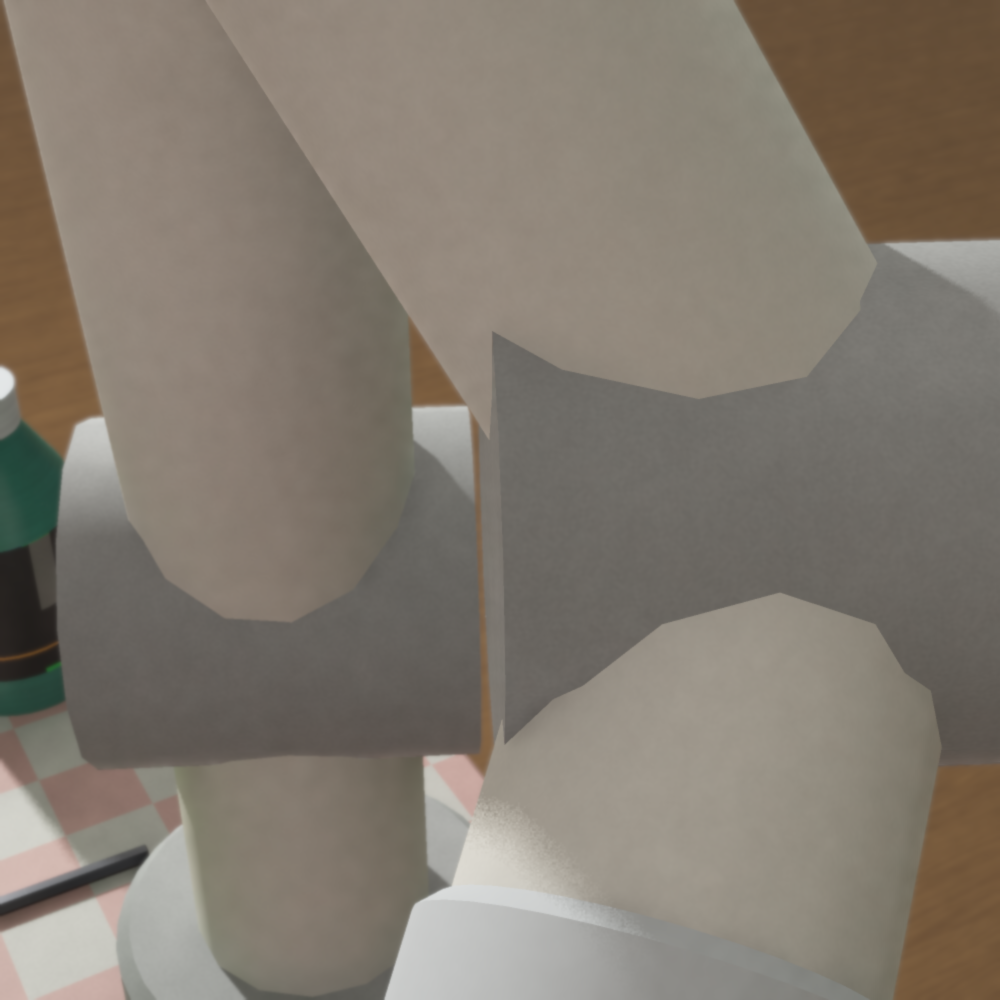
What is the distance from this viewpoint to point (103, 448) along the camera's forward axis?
0.357 m

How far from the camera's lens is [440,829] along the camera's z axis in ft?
1.517

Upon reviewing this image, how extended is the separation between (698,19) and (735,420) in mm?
51

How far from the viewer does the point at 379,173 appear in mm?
215

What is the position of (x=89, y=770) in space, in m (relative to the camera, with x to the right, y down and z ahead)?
(-0.131, 0.087, 0.533)

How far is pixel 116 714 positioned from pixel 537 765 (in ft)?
0.517

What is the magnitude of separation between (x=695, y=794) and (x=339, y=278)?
0.390ft

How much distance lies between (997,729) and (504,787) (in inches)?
2.73

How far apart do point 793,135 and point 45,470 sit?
0.354 metres

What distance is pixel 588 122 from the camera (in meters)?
0.205

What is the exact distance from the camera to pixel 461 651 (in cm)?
34.6

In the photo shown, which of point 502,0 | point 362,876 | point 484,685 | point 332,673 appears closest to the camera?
point 502,0

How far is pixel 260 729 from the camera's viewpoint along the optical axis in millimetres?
355

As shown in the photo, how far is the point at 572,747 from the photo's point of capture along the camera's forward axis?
214 millimetres

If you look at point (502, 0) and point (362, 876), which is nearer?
point (502, 0)

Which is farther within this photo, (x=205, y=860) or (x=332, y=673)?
(x=205, y=860)

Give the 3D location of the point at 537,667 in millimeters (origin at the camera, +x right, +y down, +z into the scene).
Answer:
(5, 22, 217)

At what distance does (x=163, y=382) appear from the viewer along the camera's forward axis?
11.53 inches

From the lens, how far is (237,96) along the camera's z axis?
247 mm

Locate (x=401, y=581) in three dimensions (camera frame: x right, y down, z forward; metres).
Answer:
(-0.020, 0.017, 0.343)

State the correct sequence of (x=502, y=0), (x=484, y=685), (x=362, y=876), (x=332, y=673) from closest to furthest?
(x=502, y=0), (x=332, y=673), (x=362, y=876), (x=484, y=685)

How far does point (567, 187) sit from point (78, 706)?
0.616 ft
